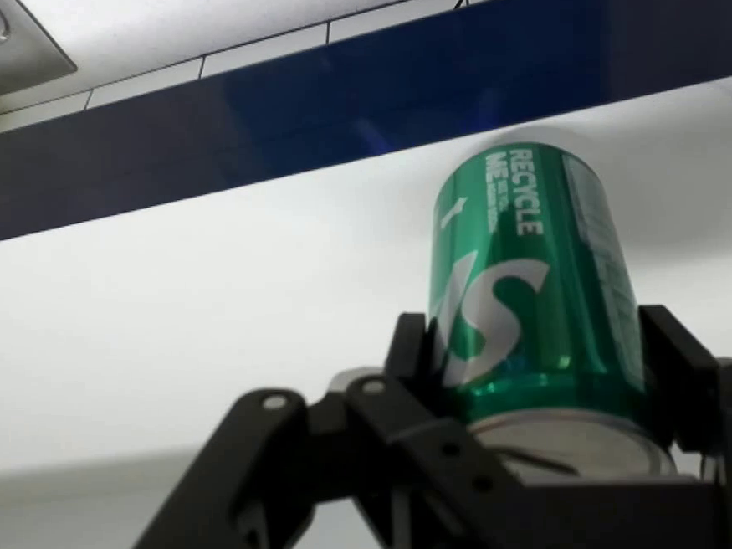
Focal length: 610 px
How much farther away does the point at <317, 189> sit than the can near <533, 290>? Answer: 0.087 metres
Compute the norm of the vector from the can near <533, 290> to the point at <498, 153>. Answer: 0.062 metres
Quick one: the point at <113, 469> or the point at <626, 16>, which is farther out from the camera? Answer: the point at <113, 469>
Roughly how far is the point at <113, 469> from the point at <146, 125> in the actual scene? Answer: 0.331 metres
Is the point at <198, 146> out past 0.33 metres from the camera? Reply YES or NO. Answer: NO
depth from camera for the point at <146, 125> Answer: 0.272 metres
